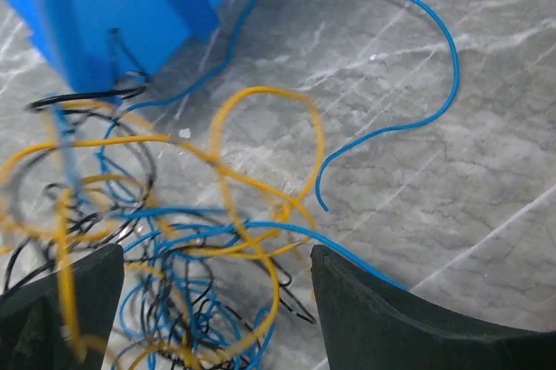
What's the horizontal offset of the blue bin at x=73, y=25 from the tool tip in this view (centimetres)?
5.3 centimetres to the left.
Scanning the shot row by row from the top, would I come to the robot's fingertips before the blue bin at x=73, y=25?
No.
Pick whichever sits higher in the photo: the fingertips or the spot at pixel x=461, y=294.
The fingertips.
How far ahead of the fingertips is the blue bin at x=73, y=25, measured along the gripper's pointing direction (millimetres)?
60 millimetres.
